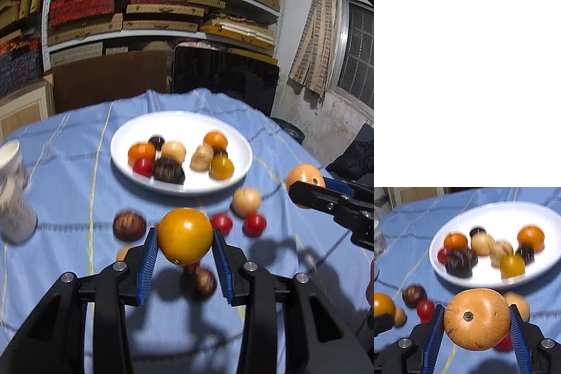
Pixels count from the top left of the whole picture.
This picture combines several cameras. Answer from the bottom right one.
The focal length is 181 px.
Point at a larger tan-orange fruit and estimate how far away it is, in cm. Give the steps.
Pixel: (477, 318)
Opposite edges: (443, 319), (510, 319)
Size in pixels = 510 - 443 = 67 px
Physical size: about 3.9 cm
Depth = focal length * physical size / size in pixels = 181 * 3.9 / 67 = 10.5 cm
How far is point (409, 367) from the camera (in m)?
0.060
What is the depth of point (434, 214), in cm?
56.2
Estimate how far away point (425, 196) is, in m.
1.402
